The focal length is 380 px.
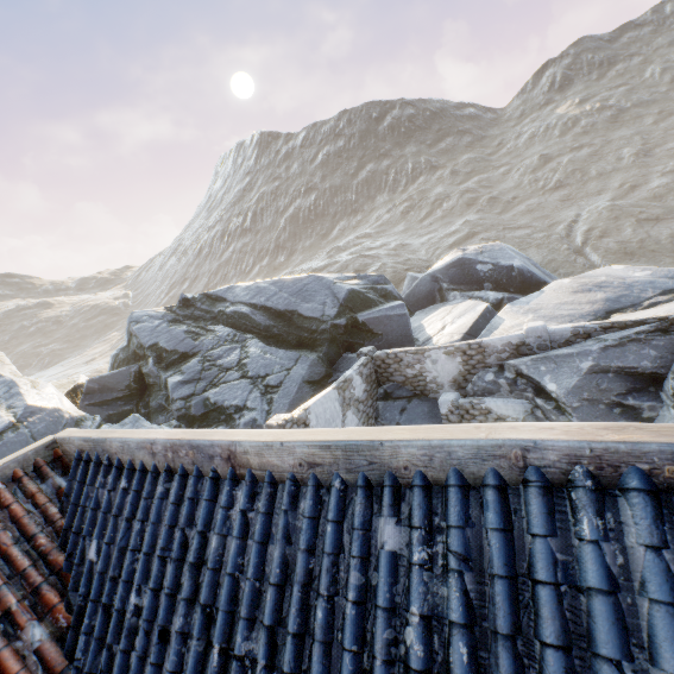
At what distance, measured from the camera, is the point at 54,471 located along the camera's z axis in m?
4.08

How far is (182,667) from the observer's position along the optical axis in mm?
2491

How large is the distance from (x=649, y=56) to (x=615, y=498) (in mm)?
111282

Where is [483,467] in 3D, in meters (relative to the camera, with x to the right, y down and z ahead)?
(0.71, 0.63, 1.84)

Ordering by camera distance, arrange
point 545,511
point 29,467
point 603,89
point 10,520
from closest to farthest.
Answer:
point 545,511, point 10,520, point 29,467, point 603,89

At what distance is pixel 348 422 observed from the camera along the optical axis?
1359 centimetres

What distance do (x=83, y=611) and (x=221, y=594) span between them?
5.34 ft

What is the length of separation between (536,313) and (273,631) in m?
17.2

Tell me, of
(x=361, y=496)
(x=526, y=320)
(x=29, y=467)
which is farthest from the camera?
(x=526, y=320)

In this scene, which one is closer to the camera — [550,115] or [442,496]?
[442,496]

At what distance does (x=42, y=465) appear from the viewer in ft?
13.3

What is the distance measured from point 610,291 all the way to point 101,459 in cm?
1910

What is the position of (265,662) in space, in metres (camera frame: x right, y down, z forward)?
(-0.39, 1.78, 2.15)

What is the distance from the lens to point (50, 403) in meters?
15.1

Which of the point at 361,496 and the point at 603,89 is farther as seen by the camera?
the point at 603,89

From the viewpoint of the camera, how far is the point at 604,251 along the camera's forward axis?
32789 mm

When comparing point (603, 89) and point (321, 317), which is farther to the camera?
point (603, 89)

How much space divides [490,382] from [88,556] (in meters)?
12.7

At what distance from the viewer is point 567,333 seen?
12401 millimetres

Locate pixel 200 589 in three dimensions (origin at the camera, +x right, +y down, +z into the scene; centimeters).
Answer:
(-91, 168, 263)

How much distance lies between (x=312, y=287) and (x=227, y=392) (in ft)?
24.5

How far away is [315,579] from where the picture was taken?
7.21 feet

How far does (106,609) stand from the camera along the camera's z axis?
119 inches
